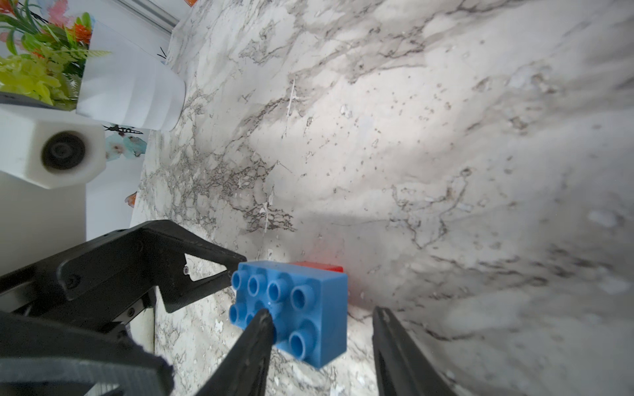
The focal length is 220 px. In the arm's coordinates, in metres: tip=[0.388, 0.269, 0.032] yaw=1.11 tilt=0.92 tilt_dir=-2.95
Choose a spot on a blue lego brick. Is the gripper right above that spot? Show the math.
Blue lego brick: at (301, 308)
Spot straight below the gripper: (320, 323)
Gap right in the image ≈ 0.002 m
Gap up in the image ≈ 0.009 m
Image right, in the arm's axes = (cos(yaw), sin(yaw)) = (cos(1.11), sin(1.11)) = (0.445, 0.896)
Image up, in the arm's axes = (-sin(yaw), cos(yaw)) = (-0.896, 0.445)
Move = gap right * image right + gap up * image up = 0.002 * (0.445, 0.896) + 0.009 * (-0.896, 0.445) = (-0.007, 0.006) m
New position = tip + move = (0.388, 0.269) + (-0.007, 0.006) = (0.381, 0.275) m
Distance to move = sqrt((-0.007)^2 + 0.006^2) = 0.009 m
Lined up (within 0.02 m)? 0.009 < 0.02, so yes
